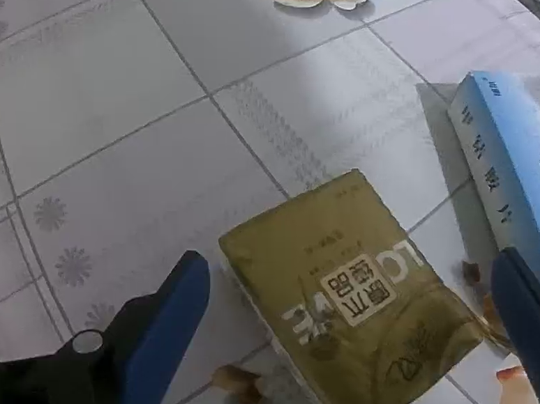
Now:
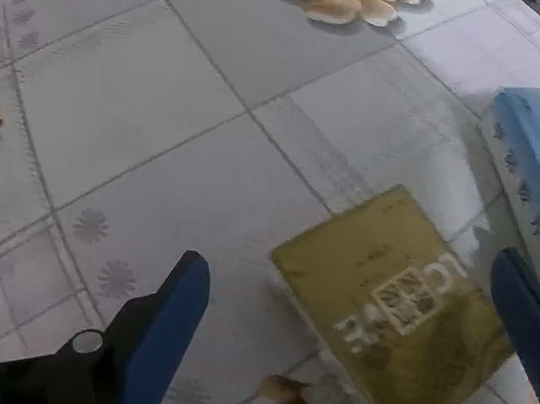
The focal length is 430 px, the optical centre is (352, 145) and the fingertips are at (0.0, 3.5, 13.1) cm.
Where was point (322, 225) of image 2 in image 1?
[274, 210]
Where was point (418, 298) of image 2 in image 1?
[370, 287]
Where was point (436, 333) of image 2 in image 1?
[390, 324]
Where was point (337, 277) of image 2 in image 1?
[286, 264]
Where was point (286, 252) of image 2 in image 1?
[235, 238]
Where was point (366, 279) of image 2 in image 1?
[316, 267]
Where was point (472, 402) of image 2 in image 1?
[429, 397]
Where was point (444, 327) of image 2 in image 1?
[398, 318]
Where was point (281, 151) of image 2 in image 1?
[240, 135]
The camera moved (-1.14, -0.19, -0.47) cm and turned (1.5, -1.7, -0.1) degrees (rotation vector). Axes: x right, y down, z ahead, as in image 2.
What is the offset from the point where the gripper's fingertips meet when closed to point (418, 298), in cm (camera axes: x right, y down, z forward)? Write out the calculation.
In image 1: (370, 287)
Lens distortion: too large to triangulate
Estimated depth ≈ 12.5 cm
Right of the camera ≈ 2.0 cm
Down from the camera ≈ 4.7 cm
From the fingertips = (right, down, depth) - fingertips = (2.0, 4.7, 12.5) - (0.0, 3.5, 13.1) = (2.0, 1.2, -0.6) cm
Between the fingers? maybe
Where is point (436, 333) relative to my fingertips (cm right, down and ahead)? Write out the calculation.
In image 1: (390, 324)
Lens distortion: too large to triangulate
Estimated depth ≈ 11.9 cm
Right of the camera ≈ 2.5 cm
Down from the camera ≈ 5.7 cm
From the fingertips = (right, down, depth) - fingertips = (2.5, 5.7, 11.9) - (0.0, 3.5, 13.1) = (2.5, 2.2, -1.2) cm
Between the fingers? maybe
